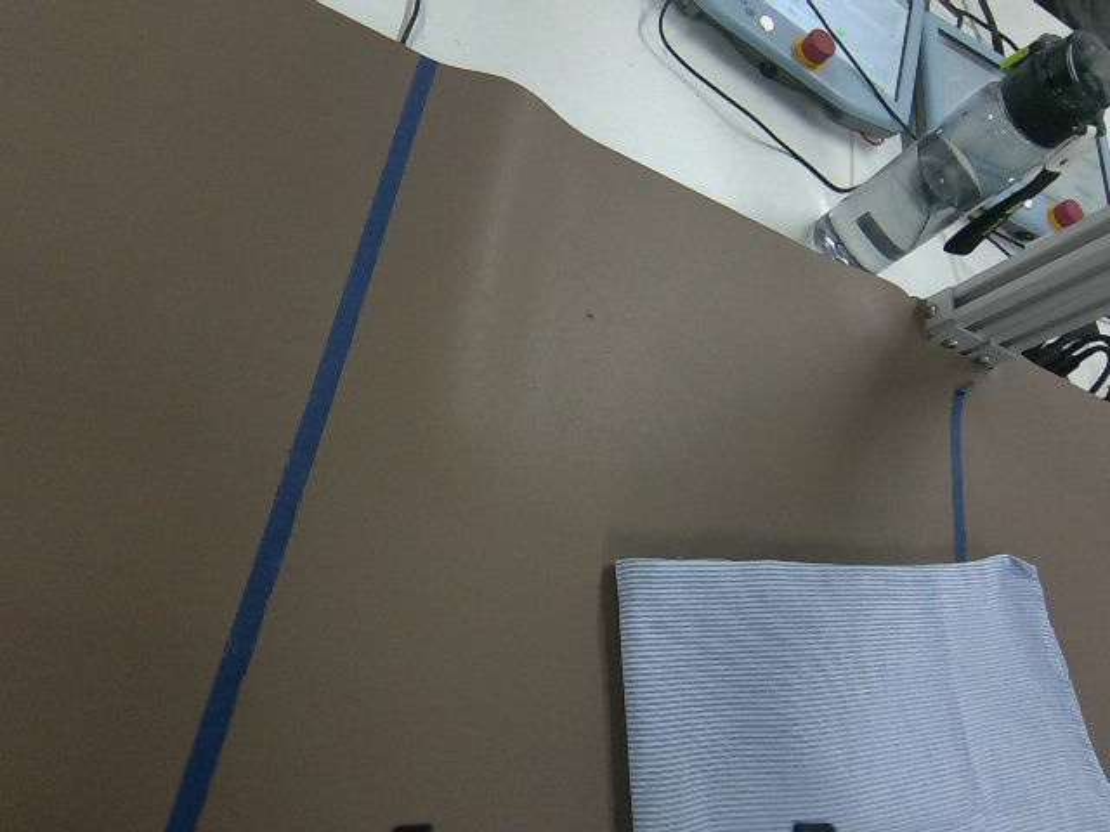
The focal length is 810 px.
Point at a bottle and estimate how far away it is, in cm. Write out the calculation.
Pixel: (999, 137)
Endpoints: (942, 122), (995, 195)
Size in pixels = sqrt((995 - 942)**2 + (195 - 122)**2) = 90 px
Actual size ~ 6.6 cm
Depth = focal length * actual size / size in pixels = 810 * 6.6 / 90 = 59.4 cm
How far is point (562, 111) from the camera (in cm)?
61.9
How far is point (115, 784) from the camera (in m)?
0.277
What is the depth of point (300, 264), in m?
0.370
